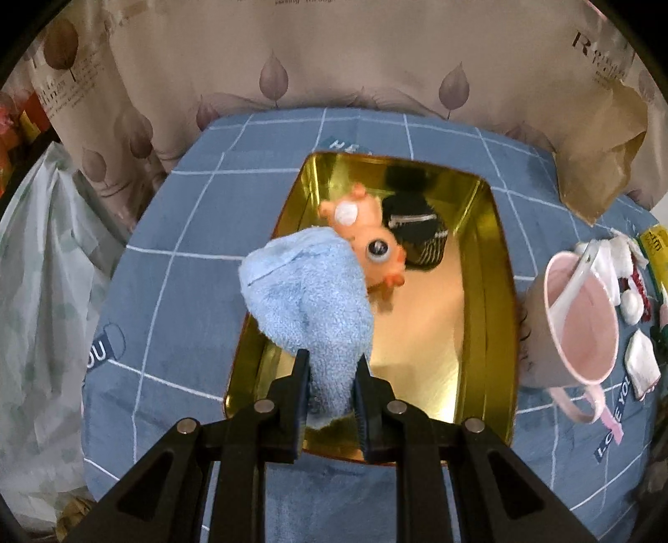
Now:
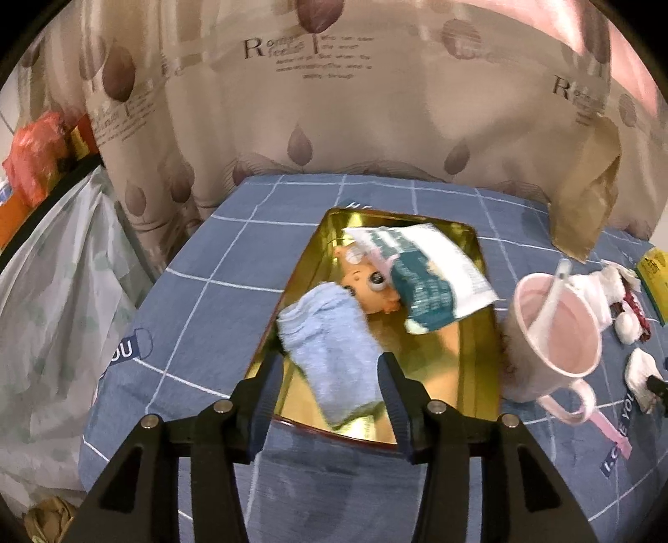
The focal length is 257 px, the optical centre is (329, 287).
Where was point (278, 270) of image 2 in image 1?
[254, 232]
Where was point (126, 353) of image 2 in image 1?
[100, 356]
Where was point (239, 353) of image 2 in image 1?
[218, 343]
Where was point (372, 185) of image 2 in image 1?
[358, 120]
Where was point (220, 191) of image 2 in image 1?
[184, 139]
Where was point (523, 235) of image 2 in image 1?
[530, 187]
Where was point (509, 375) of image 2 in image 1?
[525, 365]
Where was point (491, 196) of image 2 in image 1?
[494, 138]
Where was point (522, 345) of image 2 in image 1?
[547, 343]
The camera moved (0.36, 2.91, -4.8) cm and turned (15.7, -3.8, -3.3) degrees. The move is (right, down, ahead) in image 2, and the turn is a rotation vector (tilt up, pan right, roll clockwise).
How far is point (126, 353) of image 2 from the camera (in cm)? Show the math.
Same point in image 1: (100, 356)
Lens distortion: too large to triangulate
Depth ≈ 21.6 cm
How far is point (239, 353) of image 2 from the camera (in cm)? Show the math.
Same point in image 1: (218, 343)
Lens distortion: too large to triangulate
Depth ≈ 22.8 cm
